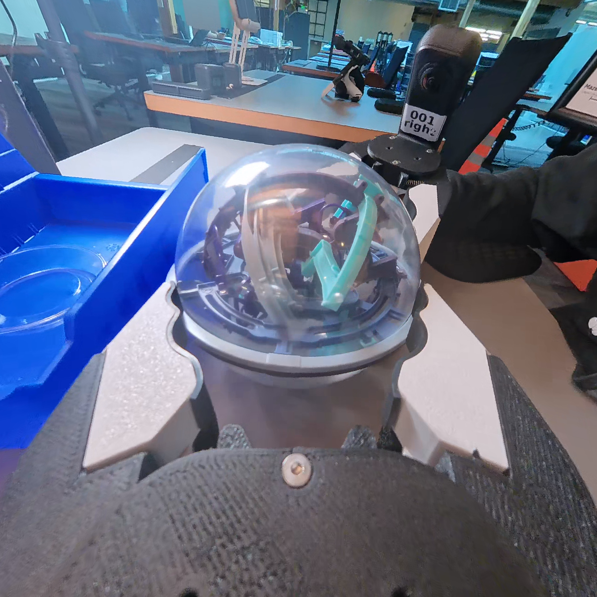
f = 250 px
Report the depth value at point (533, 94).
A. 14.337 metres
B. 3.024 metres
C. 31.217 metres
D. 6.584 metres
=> B.
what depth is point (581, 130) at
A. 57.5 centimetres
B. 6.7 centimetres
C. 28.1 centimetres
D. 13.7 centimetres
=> A.
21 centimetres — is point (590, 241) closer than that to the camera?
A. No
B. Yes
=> A.
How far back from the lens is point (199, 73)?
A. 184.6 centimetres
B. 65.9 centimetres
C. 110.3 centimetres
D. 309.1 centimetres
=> B.
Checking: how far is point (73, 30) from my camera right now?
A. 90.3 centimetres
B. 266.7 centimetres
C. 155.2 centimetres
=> B.
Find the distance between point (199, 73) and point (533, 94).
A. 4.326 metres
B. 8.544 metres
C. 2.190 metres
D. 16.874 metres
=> A.
